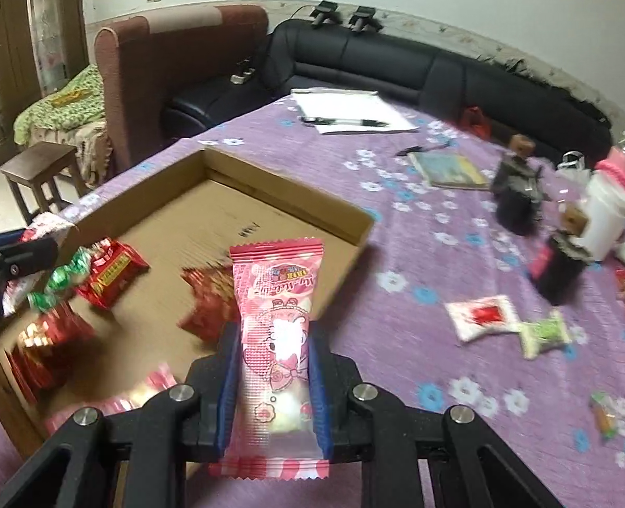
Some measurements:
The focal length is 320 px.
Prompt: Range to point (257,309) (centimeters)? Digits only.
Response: 11

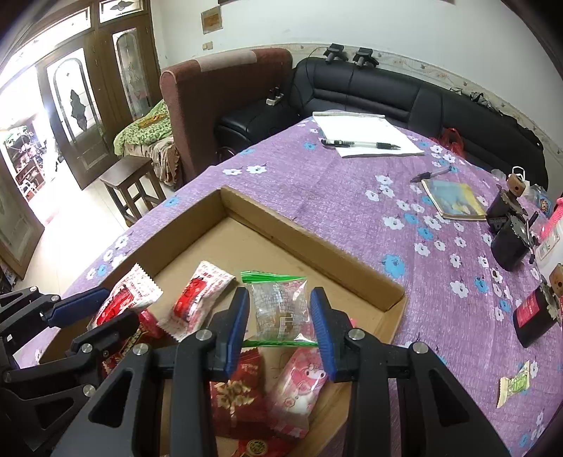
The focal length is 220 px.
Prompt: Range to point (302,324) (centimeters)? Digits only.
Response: 10

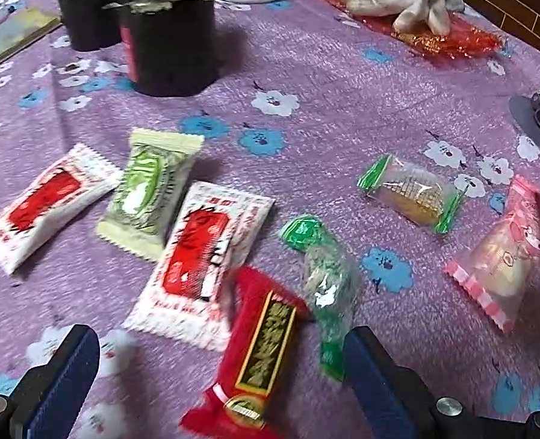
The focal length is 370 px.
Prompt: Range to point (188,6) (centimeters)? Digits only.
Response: 17

